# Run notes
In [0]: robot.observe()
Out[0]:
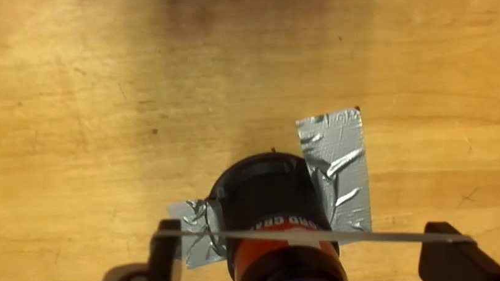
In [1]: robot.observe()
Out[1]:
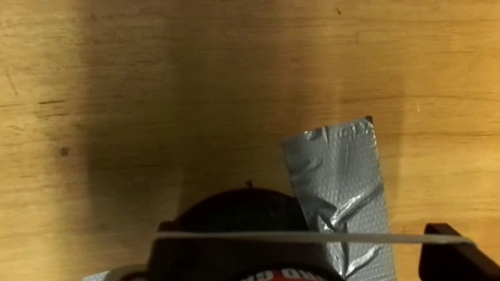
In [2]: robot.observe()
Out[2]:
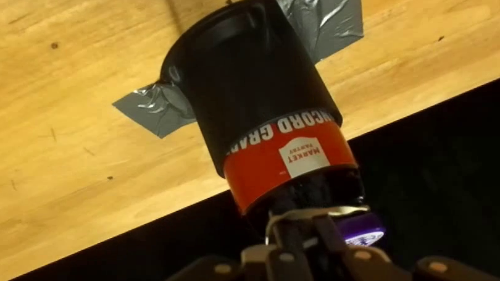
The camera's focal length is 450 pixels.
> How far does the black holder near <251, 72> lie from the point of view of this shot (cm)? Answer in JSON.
{"answer_cm": 25.1}
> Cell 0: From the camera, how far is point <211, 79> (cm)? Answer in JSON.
{"answer_cm": 33.2}
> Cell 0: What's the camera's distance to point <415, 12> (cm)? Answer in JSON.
{"answer_cm": 32.9}
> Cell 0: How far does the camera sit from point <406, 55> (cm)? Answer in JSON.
{"answer_cm": 34.0}
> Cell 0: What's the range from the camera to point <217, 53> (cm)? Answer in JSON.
{"answer_cm": 32.5}
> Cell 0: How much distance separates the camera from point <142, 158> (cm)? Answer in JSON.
{"answer_cm": 35.0}
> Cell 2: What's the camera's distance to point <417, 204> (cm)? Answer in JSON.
{"answer_cm": 80.8}
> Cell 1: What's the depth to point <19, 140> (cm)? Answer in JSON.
{"answer_cm": 20.7}
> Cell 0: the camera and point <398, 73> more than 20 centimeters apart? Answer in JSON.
{"answer": true}
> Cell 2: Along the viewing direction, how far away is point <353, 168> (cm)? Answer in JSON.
{"answer_cm": 24.7}
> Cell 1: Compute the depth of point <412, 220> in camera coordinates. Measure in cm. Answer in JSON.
{"answer_cm": 25.2}
